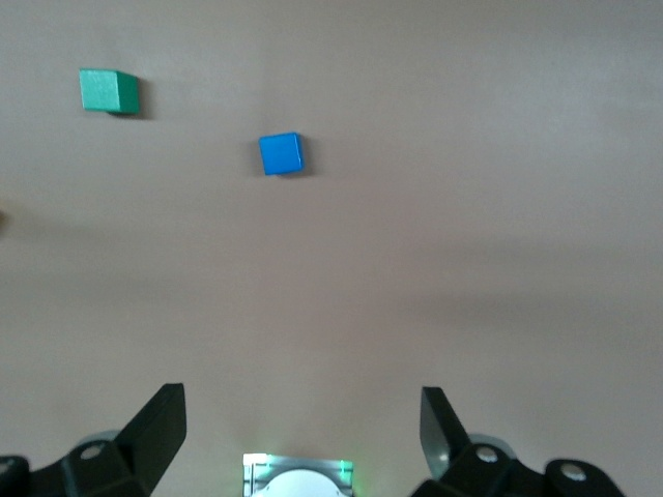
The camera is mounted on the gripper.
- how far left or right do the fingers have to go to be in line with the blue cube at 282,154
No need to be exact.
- 53 mm left, approximately.
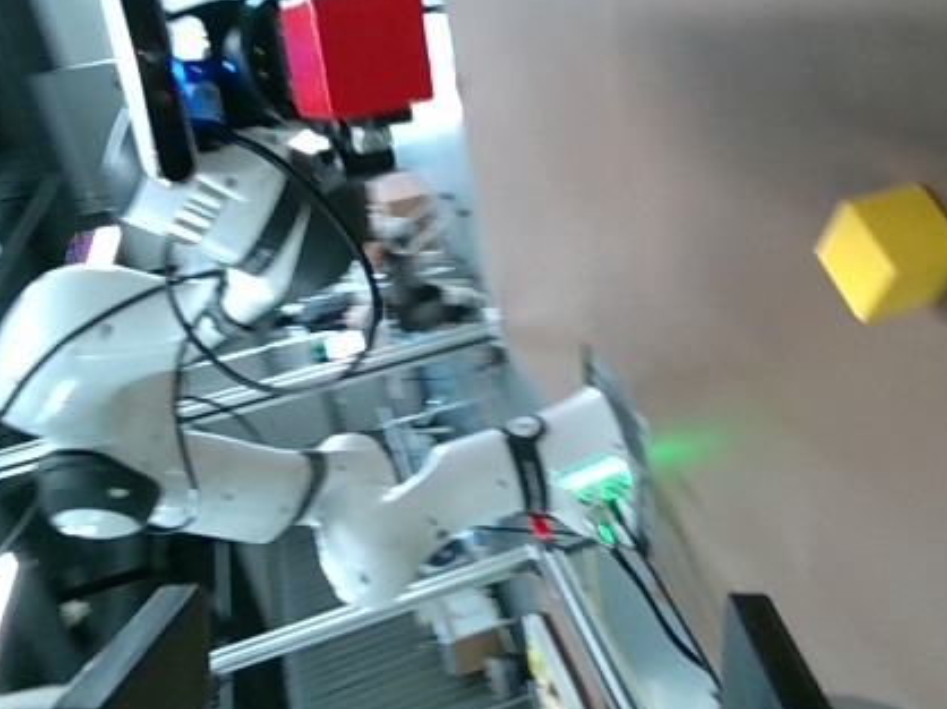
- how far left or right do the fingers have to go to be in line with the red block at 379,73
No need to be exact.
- 61 mm left, approximately.
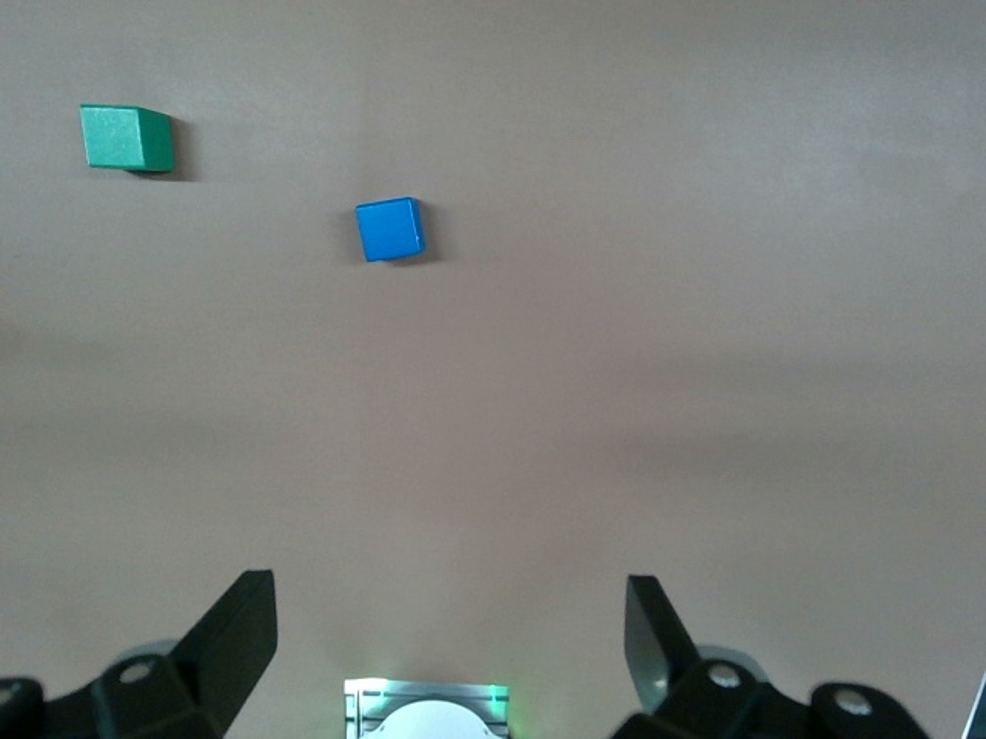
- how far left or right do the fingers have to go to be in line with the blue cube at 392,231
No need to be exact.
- 77 mm left, approximately.
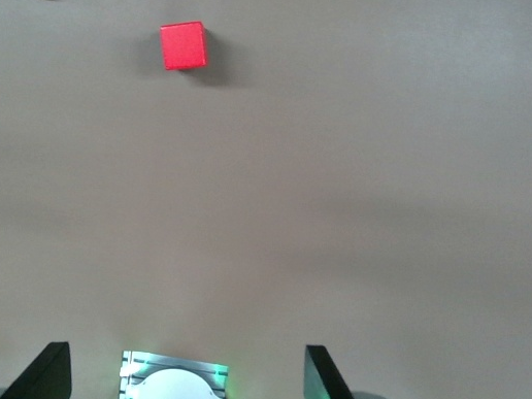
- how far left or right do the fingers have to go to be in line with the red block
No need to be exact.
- 31 mm left, approximately.
